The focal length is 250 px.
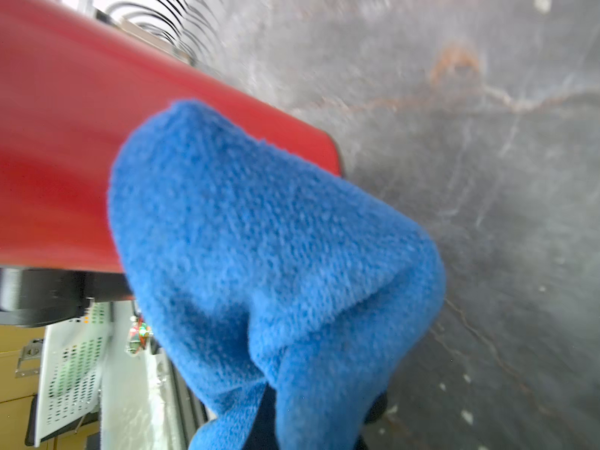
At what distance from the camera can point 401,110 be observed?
10.9cm

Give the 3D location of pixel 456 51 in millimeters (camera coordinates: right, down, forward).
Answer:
(60, -62, 95)

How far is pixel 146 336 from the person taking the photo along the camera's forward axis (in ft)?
1.063

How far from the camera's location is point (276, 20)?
195 millimetres

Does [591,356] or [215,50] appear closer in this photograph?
[591,356]

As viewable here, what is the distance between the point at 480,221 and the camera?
3.30 inches

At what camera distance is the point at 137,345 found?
326mm

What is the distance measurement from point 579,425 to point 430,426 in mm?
40

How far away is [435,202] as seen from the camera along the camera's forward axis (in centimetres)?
9.5

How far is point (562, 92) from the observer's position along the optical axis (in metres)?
0.072

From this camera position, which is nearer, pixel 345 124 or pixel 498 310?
pixel 498 310

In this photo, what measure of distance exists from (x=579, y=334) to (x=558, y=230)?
0.084ft

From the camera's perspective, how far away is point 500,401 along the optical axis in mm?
76

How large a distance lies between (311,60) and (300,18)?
3.7cm

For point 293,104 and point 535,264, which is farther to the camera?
point 293,104

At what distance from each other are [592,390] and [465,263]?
0.129 feet

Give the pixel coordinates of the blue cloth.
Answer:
(261,253)

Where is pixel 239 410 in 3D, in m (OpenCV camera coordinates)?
(-0.021, 0.061, 0.090)
